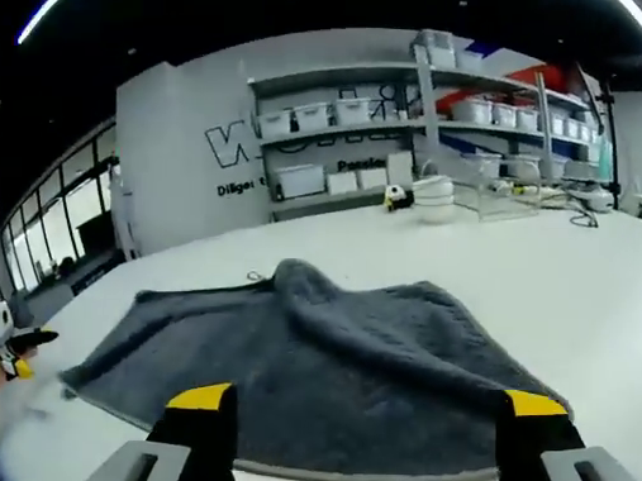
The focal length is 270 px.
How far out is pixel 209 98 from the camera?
2391 millimetres

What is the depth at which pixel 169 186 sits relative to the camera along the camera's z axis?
8.277 feet

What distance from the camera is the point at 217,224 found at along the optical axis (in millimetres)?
2738

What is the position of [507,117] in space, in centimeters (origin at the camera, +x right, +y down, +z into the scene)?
(180.6, -134.3, 204.1)

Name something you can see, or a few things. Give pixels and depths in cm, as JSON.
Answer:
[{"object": "towel", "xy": [308, 360], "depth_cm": 27.6}]

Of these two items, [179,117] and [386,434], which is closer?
[386,434]

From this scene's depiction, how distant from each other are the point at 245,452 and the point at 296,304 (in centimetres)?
19.5

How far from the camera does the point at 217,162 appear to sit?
8.507ft

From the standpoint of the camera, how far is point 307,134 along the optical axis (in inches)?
80.46

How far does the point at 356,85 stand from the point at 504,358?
2890 millimetres

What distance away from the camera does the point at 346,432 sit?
0.578 ft

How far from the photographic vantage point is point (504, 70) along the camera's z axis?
2444 mm

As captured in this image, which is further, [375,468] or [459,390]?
[459,390]

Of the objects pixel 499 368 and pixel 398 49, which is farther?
pixel 398 49

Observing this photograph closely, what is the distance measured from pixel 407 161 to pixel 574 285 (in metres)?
2.220

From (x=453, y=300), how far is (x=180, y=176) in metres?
2.893

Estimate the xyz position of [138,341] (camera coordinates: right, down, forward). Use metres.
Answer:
(-0.319, 0.155, 0.356)

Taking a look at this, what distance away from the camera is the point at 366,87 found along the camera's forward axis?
2.500 metres
